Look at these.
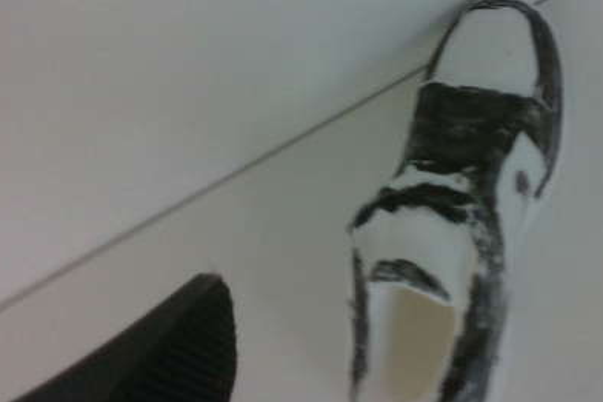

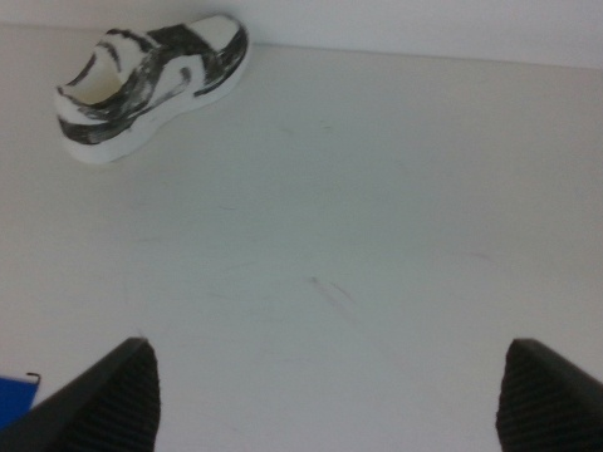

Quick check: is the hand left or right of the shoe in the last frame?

Right

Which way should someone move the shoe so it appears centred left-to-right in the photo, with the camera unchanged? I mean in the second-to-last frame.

Left

